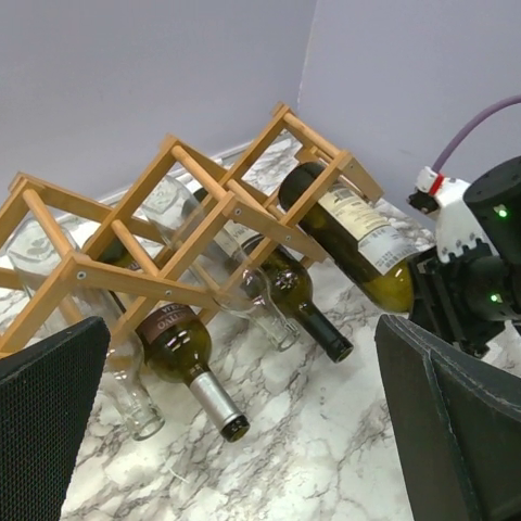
- Are the parallel jaws to the left of the wine rack at (234, 203)? True or false?
- false
- Direction check: does moving the wine rack at (234, 203) to the bottle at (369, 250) mean going left or right in the image?
- right
- Hey, the gripper's getting a bit close to the brown label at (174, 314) — which way should it scoot sideways to back off?
- right
- From what you can see on screen, is the wine rack at (234, 203) up or down from the brown label?
- up
